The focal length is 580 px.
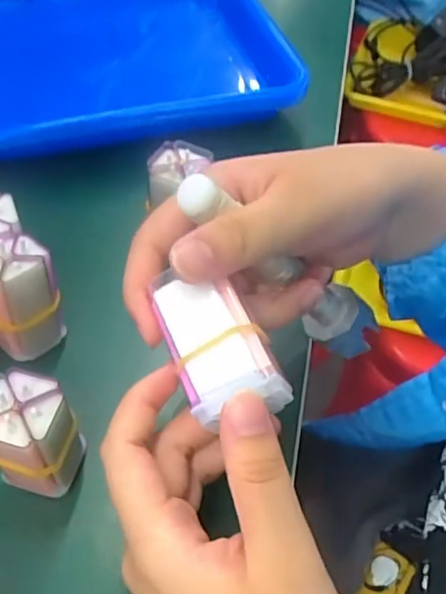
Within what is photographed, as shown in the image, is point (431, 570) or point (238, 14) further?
point (238, 14)

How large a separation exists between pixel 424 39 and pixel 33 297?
0.90 meters

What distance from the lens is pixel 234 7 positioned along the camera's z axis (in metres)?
0.53

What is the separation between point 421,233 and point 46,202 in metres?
0.27

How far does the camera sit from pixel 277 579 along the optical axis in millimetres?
178

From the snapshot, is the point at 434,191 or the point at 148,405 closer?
the point at 148,405

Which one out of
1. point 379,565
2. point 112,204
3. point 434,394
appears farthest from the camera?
point 112,204

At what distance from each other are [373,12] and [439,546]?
44.70 inches

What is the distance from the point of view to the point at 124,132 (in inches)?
16.52

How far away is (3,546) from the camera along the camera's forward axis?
263 mm

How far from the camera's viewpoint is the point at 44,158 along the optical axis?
427mm

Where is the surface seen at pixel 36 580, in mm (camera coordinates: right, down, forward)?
(-86, 130, 251)

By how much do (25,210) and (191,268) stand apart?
265 mm

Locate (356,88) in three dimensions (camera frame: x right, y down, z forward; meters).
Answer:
(0.197, -0.309, 0.931)

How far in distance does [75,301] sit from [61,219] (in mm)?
63

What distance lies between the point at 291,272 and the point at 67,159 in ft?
0.78

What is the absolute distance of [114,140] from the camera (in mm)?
424

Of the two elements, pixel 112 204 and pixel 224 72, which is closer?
pixel 112 204

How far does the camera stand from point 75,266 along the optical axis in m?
0.44

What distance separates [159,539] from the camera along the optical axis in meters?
0.18

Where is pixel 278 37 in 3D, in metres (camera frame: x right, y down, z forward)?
(0.042, -0.201, 0.482)

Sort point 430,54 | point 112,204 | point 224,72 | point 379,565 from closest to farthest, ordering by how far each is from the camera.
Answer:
point 379,565 < point 112,204 < point 224,72 < point 430,54

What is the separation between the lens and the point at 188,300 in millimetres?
226
